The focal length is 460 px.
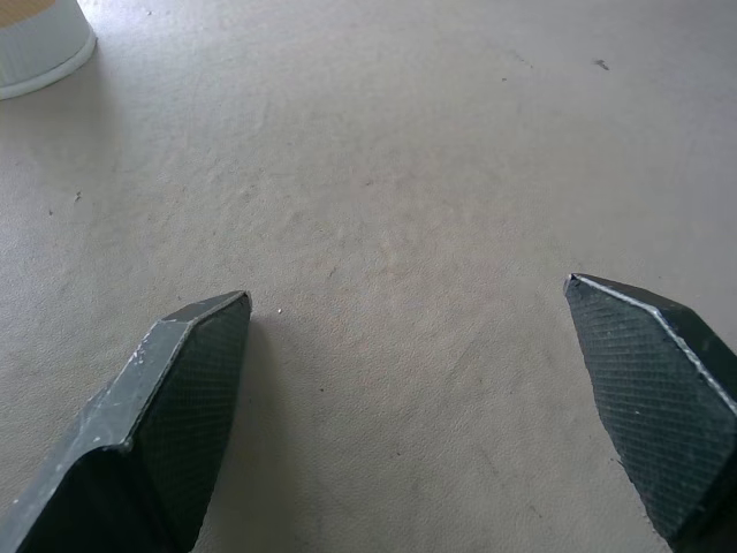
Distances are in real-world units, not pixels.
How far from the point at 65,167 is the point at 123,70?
0.054 meters

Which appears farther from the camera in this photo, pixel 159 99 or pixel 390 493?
pixel 159 99

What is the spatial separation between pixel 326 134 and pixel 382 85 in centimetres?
3.6

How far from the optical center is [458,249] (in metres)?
0.122

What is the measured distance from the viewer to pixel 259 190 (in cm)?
13.0

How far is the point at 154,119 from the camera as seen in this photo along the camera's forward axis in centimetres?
14.6

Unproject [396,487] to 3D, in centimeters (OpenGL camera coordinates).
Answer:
(0.5, -4.0, -8.6)

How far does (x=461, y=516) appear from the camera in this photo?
0.084 metres

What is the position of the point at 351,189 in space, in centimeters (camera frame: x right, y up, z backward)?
(-0.5, 2.6, -13.3)

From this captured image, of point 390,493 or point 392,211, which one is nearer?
point 390,493

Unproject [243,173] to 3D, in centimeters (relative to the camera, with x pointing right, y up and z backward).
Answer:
(-3.7, 3.1, -13.3)

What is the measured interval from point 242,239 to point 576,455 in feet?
0.304

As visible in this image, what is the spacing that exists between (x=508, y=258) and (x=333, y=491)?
0.237 feet

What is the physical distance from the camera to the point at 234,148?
13.9cm

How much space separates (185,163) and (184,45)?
0.071 m

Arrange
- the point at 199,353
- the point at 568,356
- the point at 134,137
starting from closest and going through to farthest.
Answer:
the point at 199,353 < the point at 568,356 < the point at 134,137

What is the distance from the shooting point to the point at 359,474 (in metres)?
0.087

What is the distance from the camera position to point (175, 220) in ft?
0.396

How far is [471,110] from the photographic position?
16.0 cm

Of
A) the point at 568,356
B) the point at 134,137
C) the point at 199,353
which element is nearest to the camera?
the point at 199,353

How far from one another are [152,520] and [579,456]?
7.8cm

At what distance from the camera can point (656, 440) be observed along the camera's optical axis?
0.070 metres

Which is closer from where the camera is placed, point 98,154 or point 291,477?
point 291,477
